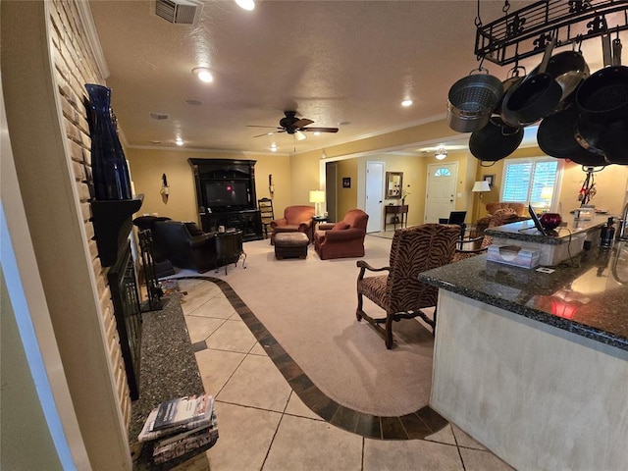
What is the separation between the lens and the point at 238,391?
180cm

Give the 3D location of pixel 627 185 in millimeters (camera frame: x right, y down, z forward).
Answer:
(4925, -778, 3953)

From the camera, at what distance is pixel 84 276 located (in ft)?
2.99

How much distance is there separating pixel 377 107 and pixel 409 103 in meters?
0.41

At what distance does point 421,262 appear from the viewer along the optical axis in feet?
6.85

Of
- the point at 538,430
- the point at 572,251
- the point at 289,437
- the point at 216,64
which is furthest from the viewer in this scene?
the point at 216,64

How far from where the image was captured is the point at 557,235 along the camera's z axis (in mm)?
1550

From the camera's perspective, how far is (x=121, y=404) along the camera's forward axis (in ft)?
3.85

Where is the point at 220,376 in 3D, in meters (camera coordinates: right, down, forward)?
(-0.73, 1.09, 1.95)

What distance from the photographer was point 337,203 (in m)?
7.95

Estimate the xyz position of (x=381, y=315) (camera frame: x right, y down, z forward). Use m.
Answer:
(0.75, 0.89, 2.81)

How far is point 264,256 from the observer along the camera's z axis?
533 centimetres

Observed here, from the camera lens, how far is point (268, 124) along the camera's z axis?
4.21 meters

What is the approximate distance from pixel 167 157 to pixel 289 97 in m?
4.81

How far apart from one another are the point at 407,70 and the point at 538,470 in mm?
2882

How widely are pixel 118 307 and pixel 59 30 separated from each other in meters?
1.26

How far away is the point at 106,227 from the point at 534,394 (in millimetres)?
2151

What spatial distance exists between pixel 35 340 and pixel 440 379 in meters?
1.89

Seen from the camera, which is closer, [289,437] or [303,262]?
[289,437]

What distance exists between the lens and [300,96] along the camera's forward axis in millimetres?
2951

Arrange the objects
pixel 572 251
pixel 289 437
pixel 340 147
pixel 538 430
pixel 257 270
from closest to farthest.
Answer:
pixel 538 430
pixel 289 437
pixel 572 251
pixel 257 270
pixel 340 147

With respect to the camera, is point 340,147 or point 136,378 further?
point 340,147

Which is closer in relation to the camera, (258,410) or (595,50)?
(258,410)
